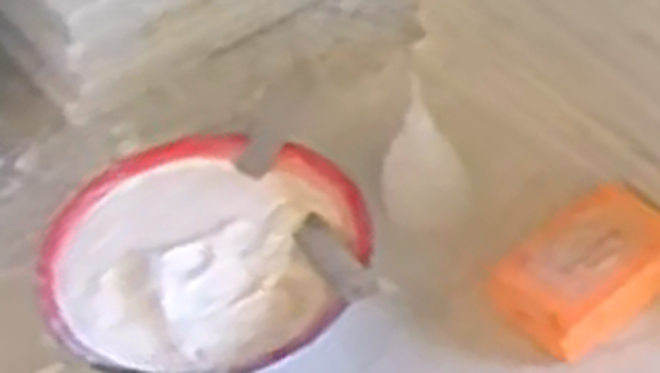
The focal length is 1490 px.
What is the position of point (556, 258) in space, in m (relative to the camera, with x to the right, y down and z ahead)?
(0.113, 0.036, 0.745)

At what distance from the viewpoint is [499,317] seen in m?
0.753

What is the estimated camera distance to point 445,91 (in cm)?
88.2

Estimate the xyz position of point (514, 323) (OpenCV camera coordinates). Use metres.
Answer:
(0.093, 0.069, 0.749)

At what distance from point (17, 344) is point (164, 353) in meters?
0.105

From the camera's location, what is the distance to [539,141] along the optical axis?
2.743 ft

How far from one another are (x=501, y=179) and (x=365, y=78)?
121mm

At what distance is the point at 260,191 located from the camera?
0.806m

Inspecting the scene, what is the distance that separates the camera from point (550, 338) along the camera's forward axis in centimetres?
74.1

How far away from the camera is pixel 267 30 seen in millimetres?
938

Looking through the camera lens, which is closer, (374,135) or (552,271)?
(552,271)

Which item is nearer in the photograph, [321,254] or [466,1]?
[321,254]

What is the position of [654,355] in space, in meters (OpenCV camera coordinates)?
(0.164, 0.085, 0.748)

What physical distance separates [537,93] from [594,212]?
8.9 cm

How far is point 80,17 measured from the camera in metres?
0.885

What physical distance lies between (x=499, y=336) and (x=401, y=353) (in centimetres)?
5.1

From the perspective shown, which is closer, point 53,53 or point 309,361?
point 309,361

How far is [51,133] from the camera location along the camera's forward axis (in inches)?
36.24

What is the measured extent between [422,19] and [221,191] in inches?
6.97

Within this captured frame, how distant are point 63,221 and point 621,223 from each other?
29.1cm

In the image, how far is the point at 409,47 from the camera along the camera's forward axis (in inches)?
35.62
